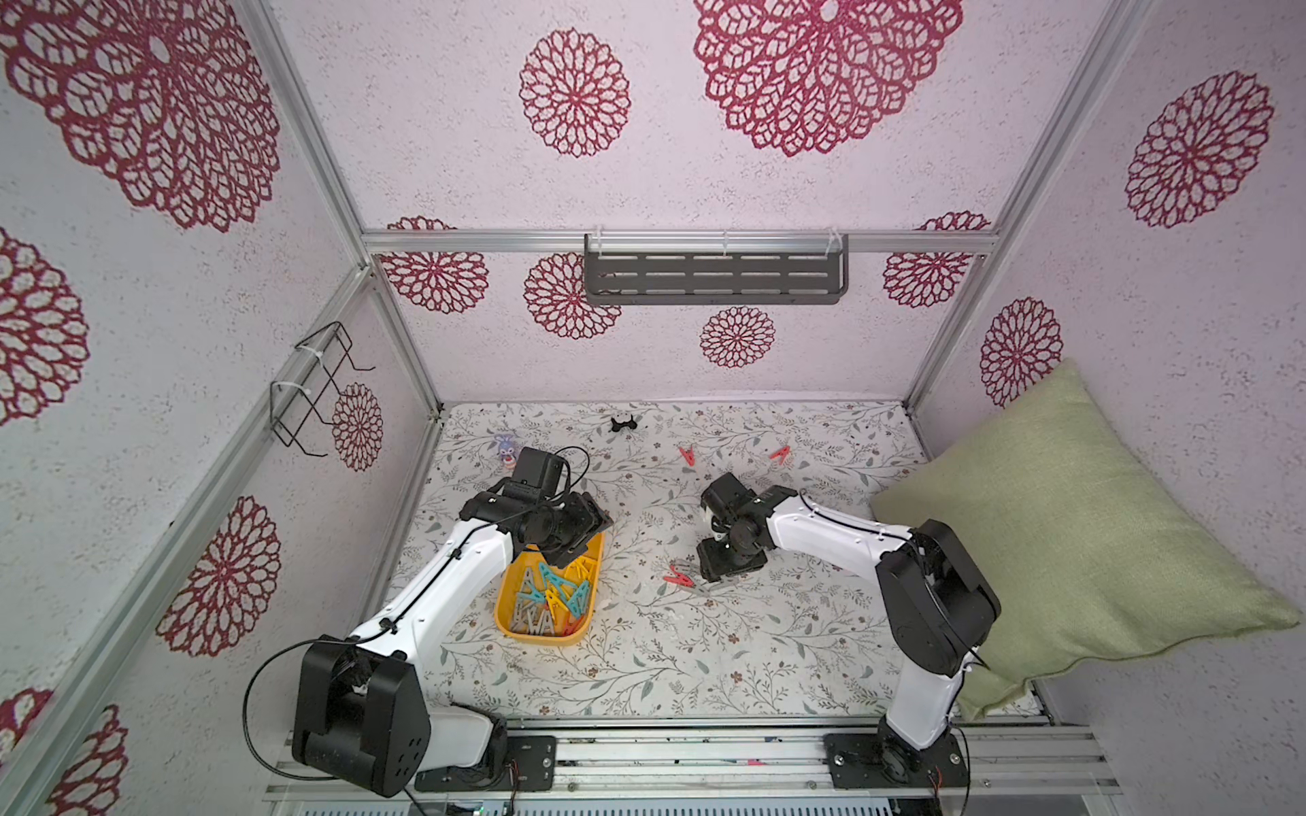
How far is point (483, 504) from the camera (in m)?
0.60
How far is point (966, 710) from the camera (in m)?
0.79
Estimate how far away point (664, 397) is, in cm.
127.4
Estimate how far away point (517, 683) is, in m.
0.83
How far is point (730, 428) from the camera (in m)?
1.20
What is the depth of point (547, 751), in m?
0.77
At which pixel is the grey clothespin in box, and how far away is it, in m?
(531, 616), 0.883 m
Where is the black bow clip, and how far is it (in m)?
(632, 423), 1.190 m
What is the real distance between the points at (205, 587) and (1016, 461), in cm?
113.6
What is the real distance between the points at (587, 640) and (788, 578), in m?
0.39
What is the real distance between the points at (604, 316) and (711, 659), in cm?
72.4
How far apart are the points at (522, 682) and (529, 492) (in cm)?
37.9
